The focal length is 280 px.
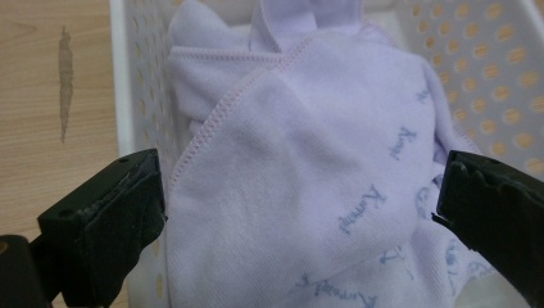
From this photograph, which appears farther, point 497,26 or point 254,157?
point 497,26

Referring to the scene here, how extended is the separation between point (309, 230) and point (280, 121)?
0.050 metres

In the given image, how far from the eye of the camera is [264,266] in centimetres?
10.8

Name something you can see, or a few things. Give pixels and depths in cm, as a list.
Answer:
- lilac towel (302, 186): 12.6 cm

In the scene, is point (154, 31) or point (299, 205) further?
point (154, 31)

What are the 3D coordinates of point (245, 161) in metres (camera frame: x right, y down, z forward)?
(-0.011, 0.003, 0.121)

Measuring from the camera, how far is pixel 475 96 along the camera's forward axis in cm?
18.1

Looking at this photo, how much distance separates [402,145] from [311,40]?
3.14 inches

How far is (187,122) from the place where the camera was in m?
0.188

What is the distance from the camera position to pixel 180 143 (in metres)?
0.182

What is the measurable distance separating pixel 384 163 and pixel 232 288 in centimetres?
9.5

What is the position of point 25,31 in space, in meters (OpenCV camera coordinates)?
(-0.184, -0.091, 0.206)

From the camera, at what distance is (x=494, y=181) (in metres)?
0.070

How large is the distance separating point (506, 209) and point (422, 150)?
0.097 m

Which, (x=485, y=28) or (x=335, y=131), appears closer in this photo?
(x=335, y=131)

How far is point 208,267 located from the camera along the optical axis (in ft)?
0.356

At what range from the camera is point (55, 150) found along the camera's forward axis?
0.600 feet

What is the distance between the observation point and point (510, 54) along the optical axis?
15.7 cm
